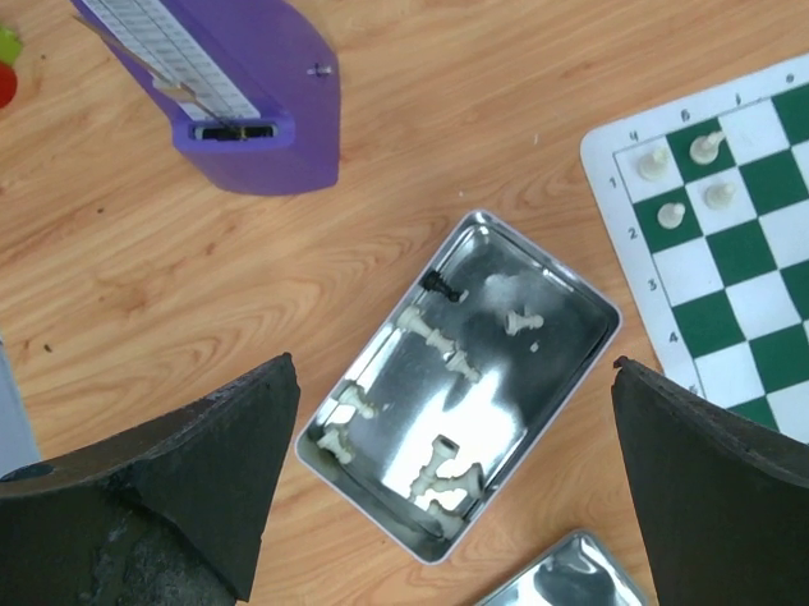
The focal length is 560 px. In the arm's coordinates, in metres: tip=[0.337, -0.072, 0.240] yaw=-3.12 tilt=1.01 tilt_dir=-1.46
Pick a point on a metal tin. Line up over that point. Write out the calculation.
Metal tin: pixel (485, 407)
Spot straight below the gripper: (499, 369)
Gap right in the image ≈ -0.010 m
Gap up in the image ≈ -0.025 m
Image right, in the arm's axes = (cos(yaw), sin(yaw)) = (cos(-3.12), sin(-3.12)) = (-1.000, -0.022)
Image up, in the arm's axes = (-sin(yaw), cos(yaw)) = (0.022, -1.000)
Move = gap right × image right + gap up × image up = -0.010 × (-1.000, -0.022) + (-0.025) × (0.022, -1.000) = (0.009, 0.025) m
New position = tip + move = (0.337, -0.072) + (0.009, 0.025) = (0.346, -0.047) m
Length of the move = √(0.009² + 0.025²) = 0.027 m
Lined up before the move (within 0.02 m)? 0.027 ≥ 0.02, so no
